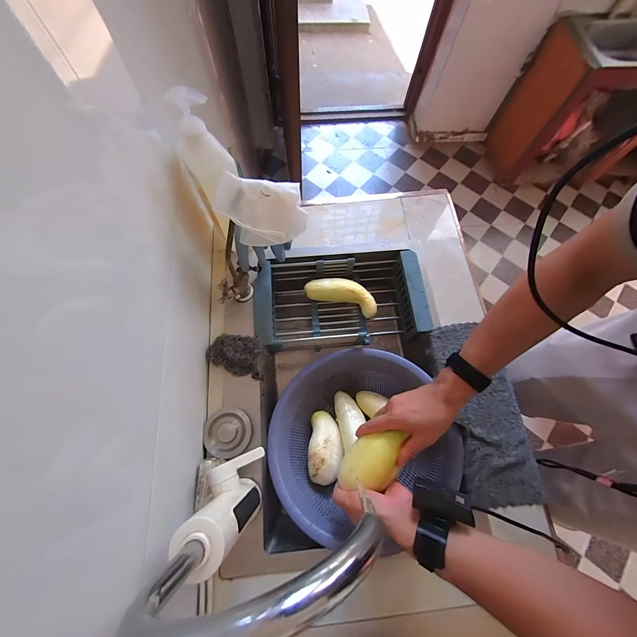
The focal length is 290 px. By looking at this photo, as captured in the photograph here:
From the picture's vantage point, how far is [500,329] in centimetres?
39.4

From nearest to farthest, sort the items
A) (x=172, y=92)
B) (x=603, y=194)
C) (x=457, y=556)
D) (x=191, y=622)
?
1. (x=191, y=622)
2. (x=457, y=556)
3. (x=172, y=92)
4. (x=603, y=194)

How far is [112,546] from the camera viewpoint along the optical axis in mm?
490

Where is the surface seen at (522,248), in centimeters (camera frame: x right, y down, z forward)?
(106.8, -36.4, 150.7)

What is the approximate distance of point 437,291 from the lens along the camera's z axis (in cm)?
62.6

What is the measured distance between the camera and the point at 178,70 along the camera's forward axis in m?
1.190

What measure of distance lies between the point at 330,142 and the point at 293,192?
1.503m

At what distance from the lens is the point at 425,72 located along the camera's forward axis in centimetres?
158.6

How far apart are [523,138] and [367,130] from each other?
85.7cm

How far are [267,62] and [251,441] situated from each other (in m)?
1.724

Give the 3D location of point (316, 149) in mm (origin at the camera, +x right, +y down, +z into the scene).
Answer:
(-12, -974, 1662)

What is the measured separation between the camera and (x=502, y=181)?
66.36 inches

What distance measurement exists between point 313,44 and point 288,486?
9.186 ft

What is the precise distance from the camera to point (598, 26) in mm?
1288

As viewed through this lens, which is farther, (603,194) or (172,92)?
(603,194)

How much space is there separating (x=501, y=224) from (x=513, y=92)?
671 mm

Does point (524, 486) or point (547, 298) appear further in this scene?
point (524, 486)

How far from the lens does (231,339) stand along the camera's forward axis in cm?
54.2

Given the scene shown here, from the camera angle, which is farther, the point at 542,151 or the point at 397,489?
the point at 542,151

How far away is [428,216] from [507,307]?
38.5 cm

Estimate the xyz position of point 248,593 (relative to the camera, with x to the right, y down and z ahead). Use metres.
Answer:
(-0.104, 0.412, 0.430)

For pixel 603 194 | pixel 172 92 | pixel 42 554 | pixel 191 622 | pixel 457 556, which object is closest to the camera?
pixel 191 622

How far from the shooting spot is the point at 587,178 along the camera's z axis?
1699mm
